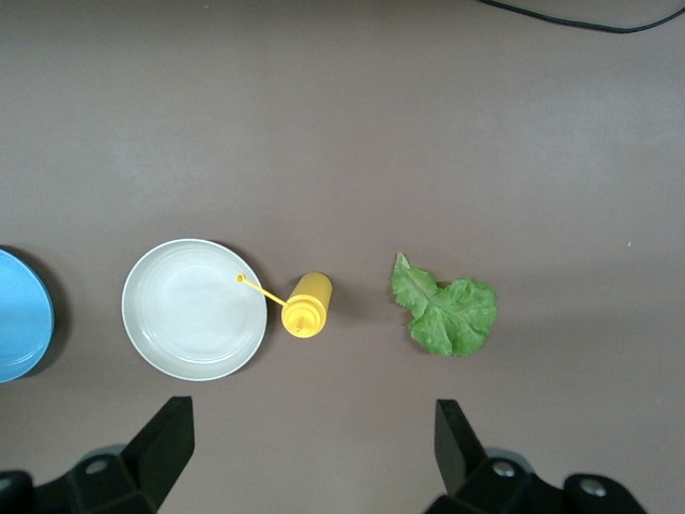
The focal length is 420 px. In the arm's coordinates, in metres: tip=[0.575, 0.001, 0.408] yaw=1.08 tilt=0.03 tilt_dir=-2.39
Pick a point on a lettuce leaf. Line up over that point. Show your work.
Lettuce leaf: pixel (448, 311)
Going straight down, the gripper lands at: (343, 270)
Gap right in the picture ≈ 0.143 m
Gap up in the picture ≈ -0.055 m
Picture right, in the arm's axes = (cos(yaw), sin(yaw)) = (cos(1.08), sin(1.08)) = (0.471, 0.882)
Picture up, in the arm's axes = (-sin(yaw), cos(yaw)) = (-0.882, 0.471)
Move = gap right × picture right + gap up × picture up = 0.143 × (0.471, 0.882) + (-0.055) × (-0.882, 0.471) = (0.116, 0.100) m
Target = tip + move = (0.575, 0.001) + (0.116, 0.100) = (0.691, 0.101) m
Distance to move = √(0.116² + 0.100²) = 0.153 m
Already lined up (within 0.02 m)? 0.153 ≥ 0.02, so no
